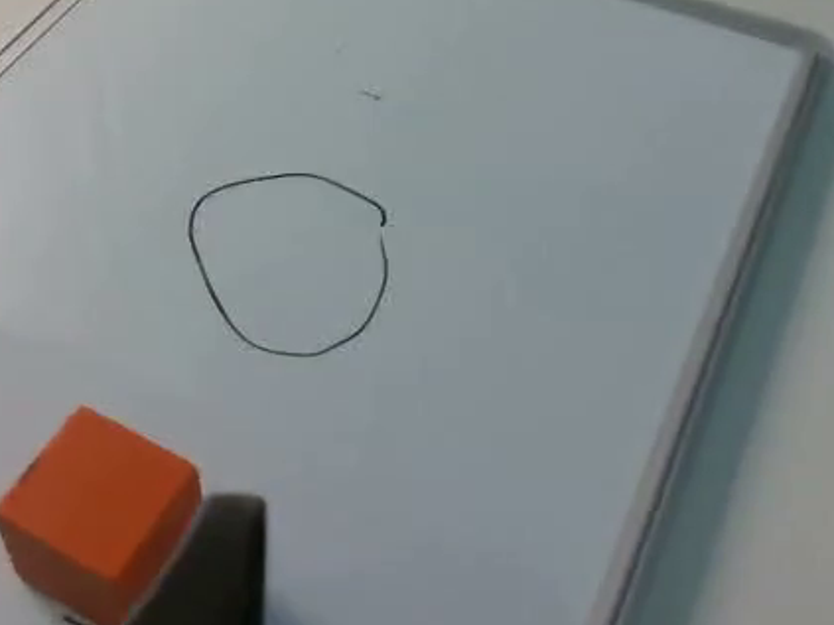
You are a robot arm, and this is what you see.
Sliding the orange cube seen at (95,505) over to the circle would move it in the image in this vertical direction: up.
Carrying the orange cube seen at (95,505) to the circle means a horizontal move to the right in the frame.
